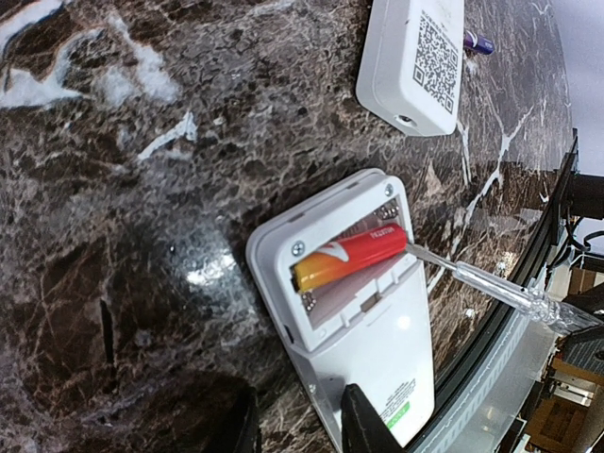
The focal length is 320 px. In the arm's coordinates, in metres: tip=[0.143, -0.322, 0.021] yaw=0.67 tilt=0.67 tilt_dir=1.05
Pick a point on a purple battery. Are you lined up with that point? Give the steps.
Purple battery: pixel (477, 42)
Where the gripper would land, going straight down: (283, 383)
Offset right in the image ≈ 0.114 m
Offset up in the image ≈ 0.137 m
Image right, in the arm's axes = (cos(yaw), sin(yaw)) = (cos(0.67), sin(0.67)) = (0.784, 0.621)
Image up, in the arm's axes = (-sin(yaw), cos(yaw)) = (-0.621, 0.784)
Move = offset right × image right + offset up × image up = 0.114 × (0.784, 0.621) + 0.137 × (-0.621, 0.784) = (0.004, 0.178) m
Goal = tip + move = (0.143, -0.322) + (0.004, 0.178) = (0.147, -0.144) m
Length of the move = √(0.004² + 0.178²) = 0.178 m
Lined up (within 0.02 m)? 0.178 ≥ 0.02, so no
